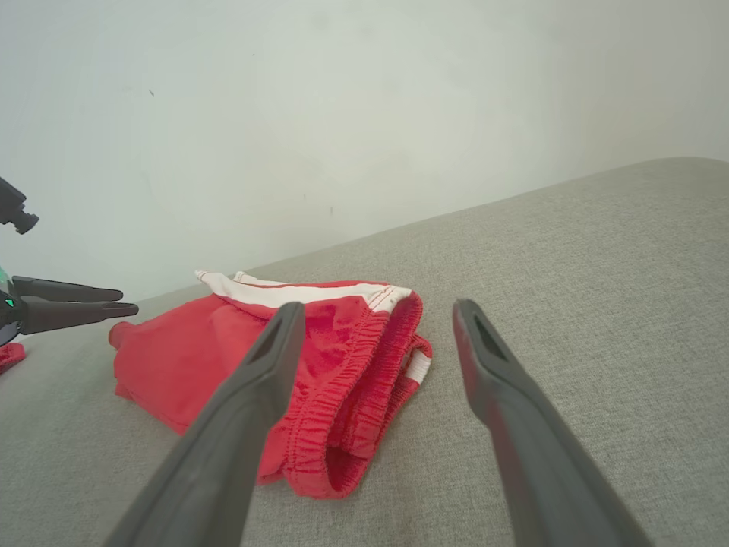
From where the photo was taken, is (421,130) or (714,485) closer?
(714,485)

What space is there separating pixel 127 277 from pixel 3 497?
1.673 ft

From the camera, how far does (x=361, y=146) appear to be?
579 millimetres

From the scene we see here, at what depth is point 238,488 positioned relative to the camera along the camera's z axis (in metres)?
0.066

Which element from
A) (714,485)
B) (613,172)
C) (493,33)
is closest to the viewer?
(714,485)

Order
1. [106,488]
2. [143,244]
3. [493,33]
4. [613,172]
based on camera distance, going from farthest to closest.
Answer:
1. [143,244]
2. [493,33]
3. [613,172]
4. [106,488]

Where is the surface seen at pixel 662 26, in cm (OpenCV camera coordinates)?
(40.0, -33.4, 47.3)

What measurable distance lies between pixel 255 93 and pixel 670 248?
0.542 meters

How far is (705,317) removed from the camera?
194 millimetres

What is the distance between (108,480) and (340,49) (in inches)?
21.38

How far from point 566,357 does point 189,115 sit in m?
0.601

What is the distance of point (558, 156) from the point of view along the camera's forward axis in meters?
0.557

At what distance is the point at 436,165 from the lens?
0.580 m

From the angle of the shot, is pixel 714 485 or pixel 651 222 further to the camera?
pixel 651 222

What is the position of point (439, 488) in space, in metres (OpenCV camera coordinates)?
(0.036, 0.104, 0.169)

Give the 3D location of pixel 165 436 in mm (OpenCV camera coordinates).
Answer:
(-138, 114, 258)

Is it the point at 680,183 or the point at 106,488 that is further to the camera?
the point at 680,183

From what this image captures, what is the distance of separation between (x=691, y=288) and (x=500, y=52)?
1.406ft

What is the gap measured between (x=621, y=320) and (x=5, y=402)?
0.563m

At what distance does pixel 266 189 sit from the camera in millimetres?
620

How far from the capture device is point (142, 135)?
0.599 metres

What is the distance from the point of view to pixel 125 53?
55.2 cm

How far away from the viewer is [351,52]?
52.7 cm
